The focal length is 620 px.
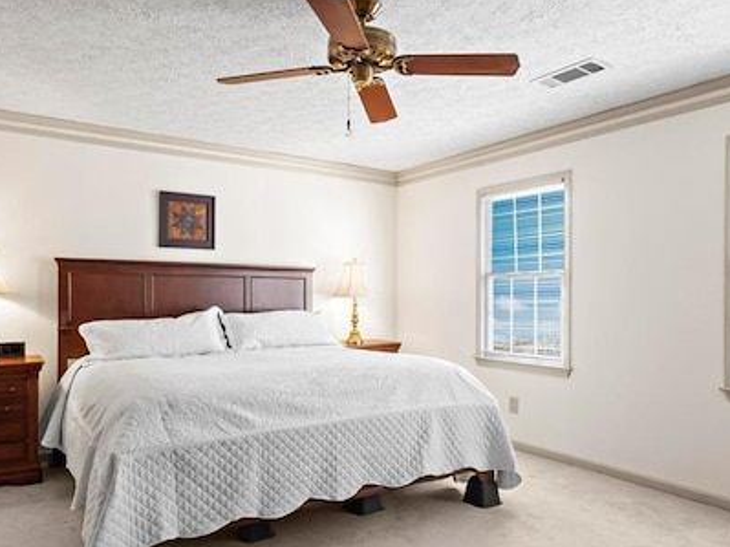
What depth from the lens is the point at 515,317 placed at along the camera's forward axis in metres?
4.98

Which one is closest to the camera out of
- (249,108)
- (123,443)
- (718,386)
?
(123,443)

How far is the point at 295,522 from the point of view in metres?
3.15

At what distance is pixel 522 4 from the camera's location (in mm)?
2687

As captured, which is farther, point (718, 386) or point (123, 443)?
point (718, 386)

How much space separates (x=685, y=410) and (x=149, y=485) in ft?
9.96

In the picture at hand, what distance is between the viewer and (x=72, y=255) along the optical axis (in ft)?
14.7

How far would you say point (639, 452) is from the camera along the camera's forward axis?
3880mm

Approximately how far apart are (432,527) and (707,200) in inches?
95.9

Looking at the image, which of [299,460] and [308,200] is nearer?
[299,460]

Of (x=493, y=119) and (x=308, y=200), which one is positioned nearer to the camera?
(x=493, y=119)

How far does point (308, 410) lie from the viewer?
2.89m

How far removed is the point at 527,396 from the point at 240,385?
2631 millimetres

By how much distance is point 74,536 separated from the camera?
3000 millimetres

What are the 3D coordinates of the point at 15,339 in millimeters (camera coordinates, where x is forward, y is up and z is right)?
(4254, -457, -2400)

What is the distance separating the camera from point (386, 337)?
6052 millimetres

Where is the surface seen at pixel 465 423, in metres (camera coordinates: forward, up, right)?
(3.36, -0.83, 0.56)

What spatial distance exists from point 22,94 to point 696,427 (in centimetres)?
453

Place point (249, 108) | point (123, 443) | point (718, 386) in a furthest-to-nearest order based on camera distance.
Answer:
point (249, 108) → point (718, 386) → point (123, 443)

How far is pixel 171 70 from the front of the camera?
3.44 meters

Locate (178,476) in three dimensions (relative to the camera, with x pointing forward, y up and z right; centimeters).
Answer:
(248, -83, -76)

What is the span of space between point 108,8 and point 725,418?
3785 millimetres

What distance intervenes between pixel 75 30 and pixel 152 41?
34 centimetres
